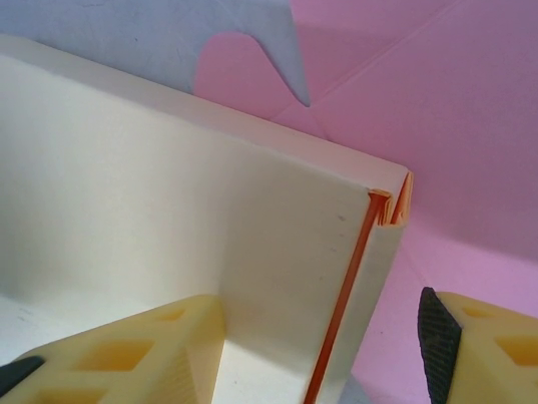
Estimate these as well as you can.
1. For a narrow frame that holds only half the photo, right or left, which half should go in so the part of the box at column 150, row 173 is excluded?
right
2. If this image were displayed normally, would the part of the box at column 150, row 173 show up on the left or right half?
left
